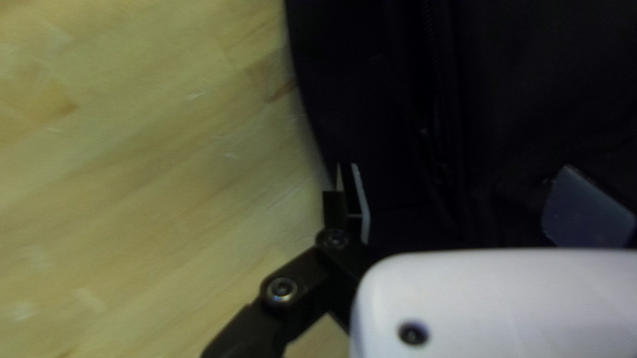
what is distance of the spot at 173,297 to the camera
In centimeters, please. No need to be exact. 22 cm.
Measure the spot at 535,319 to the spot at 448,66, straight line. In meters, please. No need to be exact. 0.14 m.
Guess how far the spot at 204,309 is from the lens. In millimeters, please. 232 mm.
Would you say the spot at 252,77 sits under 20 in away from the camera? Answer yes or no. Yes.
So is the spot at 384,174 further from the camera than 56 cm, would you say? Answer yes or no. No.
